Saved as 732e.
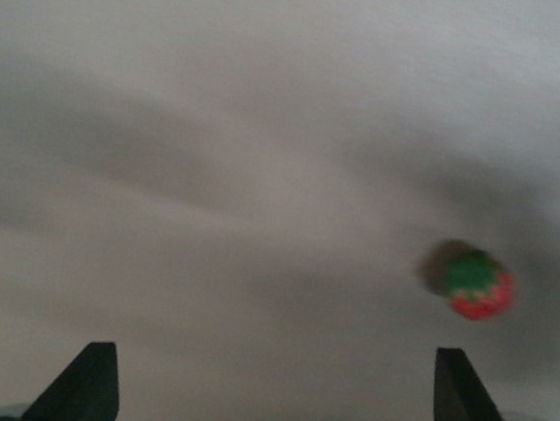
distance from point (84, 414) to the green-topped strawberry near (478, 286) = 17.3 centimeters
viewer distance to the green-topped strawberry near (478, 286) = 24.1 centimeters
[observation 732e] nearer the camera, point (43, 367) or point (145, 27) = point (145, 27)
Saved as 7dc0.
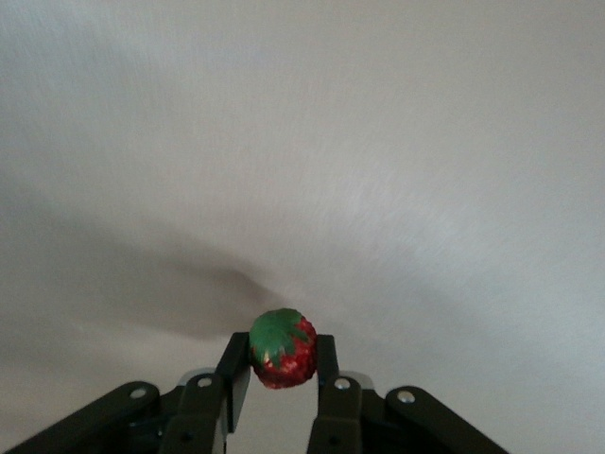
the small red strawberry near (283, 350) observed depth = 13.6 centimeters
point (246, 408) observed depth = 18.9 centimeters
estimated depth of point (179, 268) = 16.8 centimeters
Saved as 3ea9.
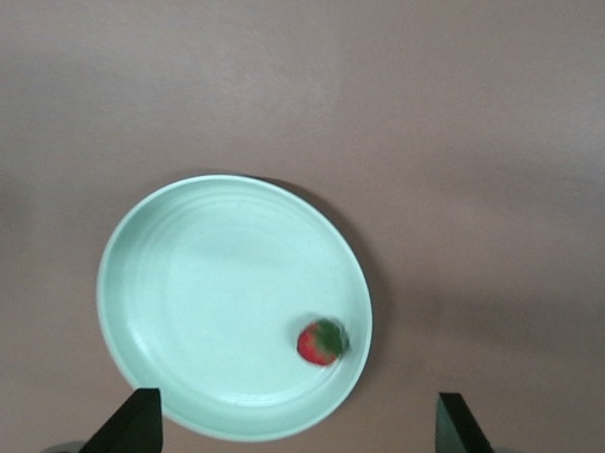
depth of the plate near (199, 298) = 35.5 centimeters
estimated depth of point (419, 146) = 30.5 centimeters
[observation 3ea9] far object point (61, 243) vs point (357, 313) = point (61, 243)
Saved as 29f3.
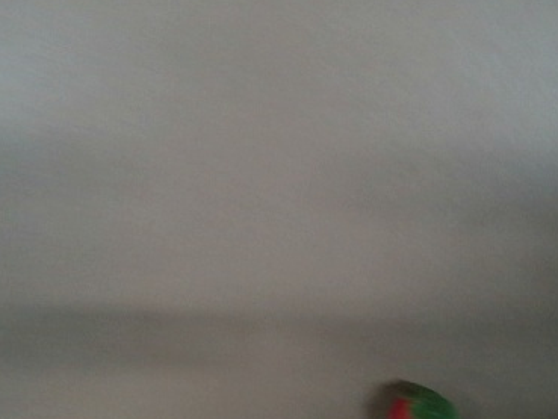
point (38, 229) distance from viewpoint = 27.6 centimeters
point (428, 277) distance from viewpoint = 28.1 centimeters
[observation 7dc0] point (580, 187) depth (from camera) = 20.8 centimeters
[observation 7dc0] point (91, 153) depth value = 15.1 centimeters
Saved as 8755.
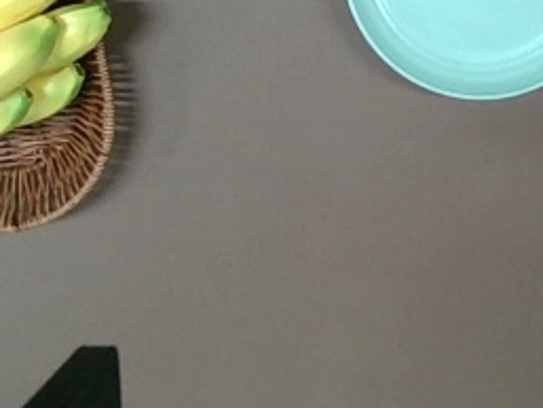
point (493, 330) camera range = 67.0 centimeters
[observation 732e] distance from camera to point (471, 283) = 24.2 centimeters
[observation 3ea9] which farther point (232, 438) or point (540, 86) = point (232, 438)
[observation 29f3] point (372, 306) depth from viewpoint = 28.2 centimeters
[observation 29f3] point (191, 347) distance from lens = 28.4 centimeters
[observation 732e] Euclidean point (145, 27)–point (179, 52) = 1.5 centimeters
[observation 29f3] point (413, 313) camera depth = 28.3 centimeters
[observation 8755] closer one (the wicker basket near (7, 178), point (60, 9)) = point (60, 9)
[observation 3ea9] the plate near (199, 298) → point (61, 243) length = 11.9 centimeters
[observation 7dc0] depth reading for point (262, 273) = 17.7 centimeters
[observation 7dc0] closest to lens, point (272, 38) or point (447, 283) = point (272, 38)
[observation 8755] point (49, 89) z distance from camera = 60.1 centimeters
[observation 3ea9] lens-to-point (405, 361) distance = 33.9 centimeters
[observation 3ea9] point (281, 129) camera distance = 32.0 centimeters
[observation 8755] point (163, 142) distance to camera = 66.0 centimeters
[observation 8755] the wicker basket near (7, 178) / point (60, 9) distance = 16.7 centimeters
